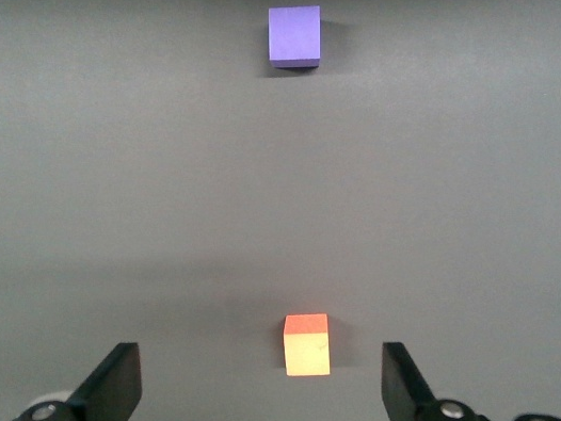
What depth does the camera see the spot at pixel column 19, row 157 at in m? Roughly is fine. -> Approximately 0.60 m
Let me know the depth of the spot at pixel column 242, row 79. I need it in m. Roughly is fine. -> Approximately 0.56 m
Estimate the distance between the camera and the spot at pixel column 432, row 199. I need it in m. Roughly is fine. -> Approximately 0.57 m
